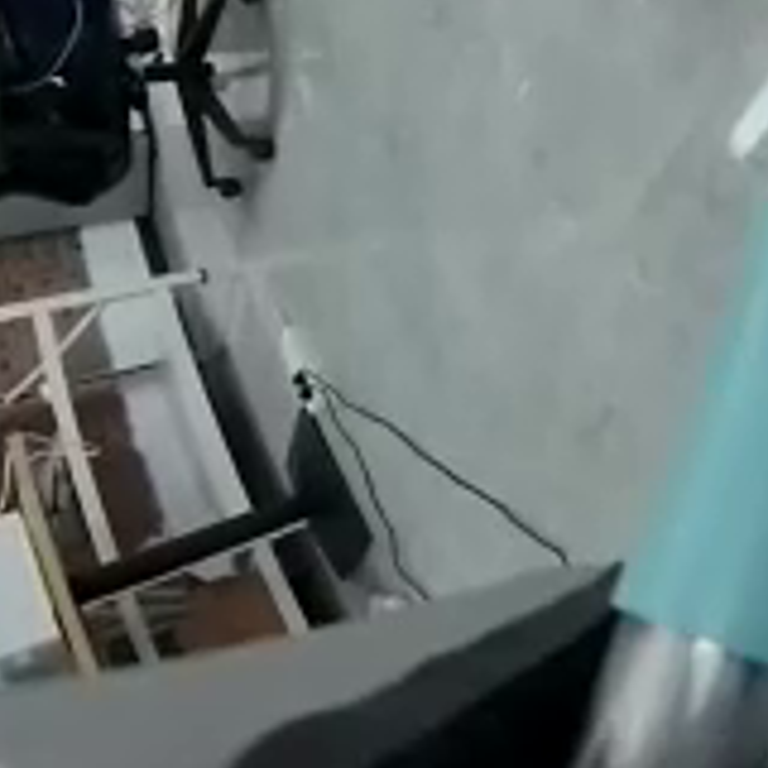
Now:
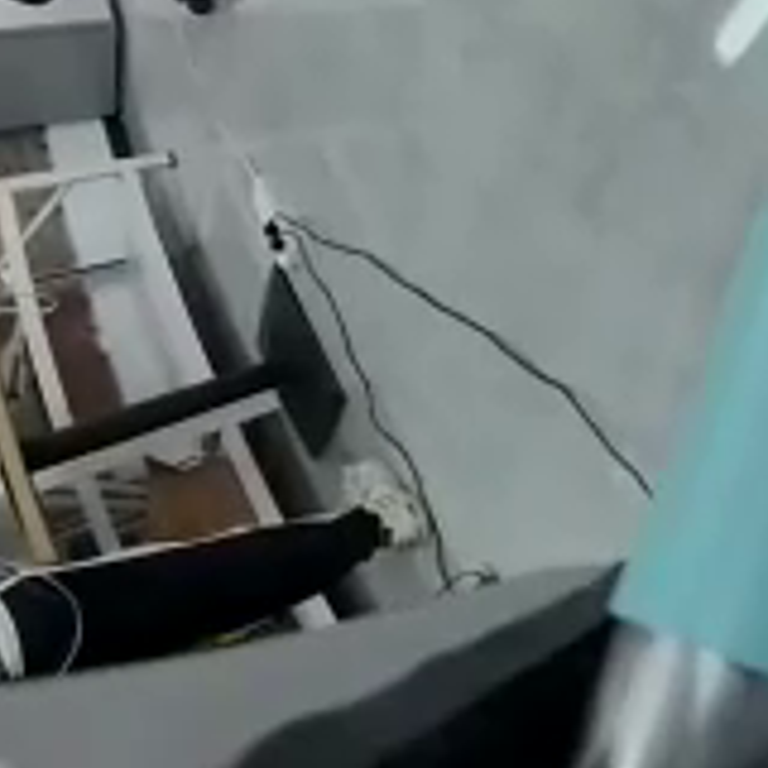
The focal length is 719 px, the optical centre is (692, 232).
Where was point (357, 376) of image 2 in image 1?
[382, 521]
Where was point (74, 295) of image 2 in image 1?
[112, 403]
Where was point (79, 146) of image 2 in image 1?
[113, 252]
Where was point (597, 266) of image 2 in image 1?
[597, 496]
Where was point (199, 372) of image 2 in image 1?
[235, 500]
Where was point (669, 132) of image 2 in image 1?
[657, 407]
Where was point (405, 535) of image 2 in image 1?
hidden
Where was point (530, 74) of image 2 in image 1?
[533, 321]
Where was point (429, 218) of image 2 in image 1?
[447, 412]
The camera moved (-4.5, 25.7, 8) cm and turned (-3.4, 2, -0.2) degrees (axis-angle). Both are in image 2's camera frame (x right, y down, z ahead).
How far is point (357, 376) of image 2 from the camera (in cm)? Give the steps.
In image 1: (382, 521)
Lens distortion: too large to triangulate
Estimated depth: about 141.4 cm
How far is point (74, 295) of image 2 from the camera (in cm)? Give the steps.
In image 1: (112, 403)
Lens distortion: too large to triangulate
Estimated depth: about 212.3 cm
